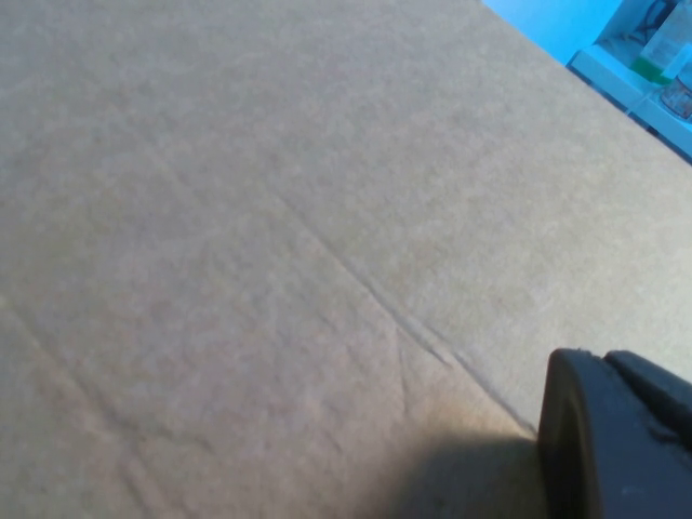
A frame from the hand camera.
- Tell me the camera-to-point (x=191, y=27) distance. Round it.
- Roughly 19 cm
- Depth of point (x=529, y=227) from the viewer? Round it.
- Roughly 19 cm
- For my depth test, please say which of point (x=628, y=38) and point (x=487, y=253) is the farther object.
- Point (x=628, y=38)
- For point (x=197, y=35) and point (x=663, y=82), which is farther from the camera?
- Point (x=663, y=82)
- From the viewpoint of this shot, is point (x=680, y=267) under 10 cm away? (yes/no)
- No
